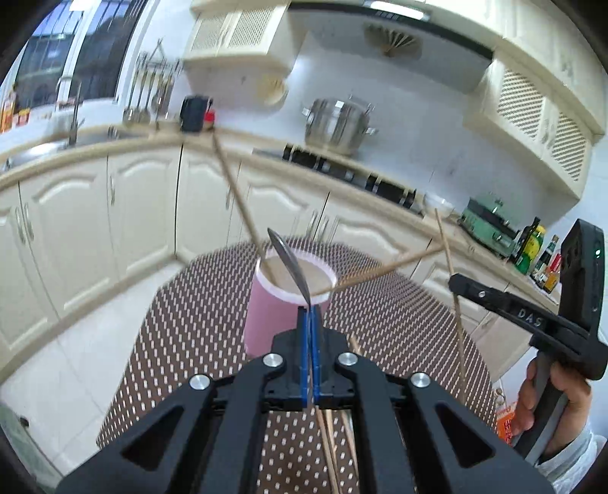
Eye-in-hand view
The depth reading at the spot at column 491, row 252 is 30.6 in.
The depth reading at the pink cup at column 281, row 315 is 8.2 in.
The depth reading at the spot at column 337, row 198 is 32.4 in.
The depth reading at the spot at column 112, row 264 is 33.8 in.
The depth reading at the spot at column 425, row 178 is 45.2 in.
